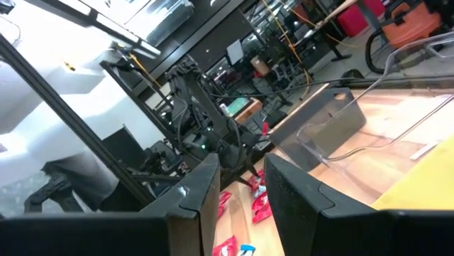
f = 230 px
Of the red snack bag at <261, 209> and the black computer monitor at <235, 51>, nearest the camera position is the red snack bag.
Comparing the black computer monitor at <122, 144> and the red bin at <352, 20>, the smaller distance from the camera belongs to the black computer monitor.
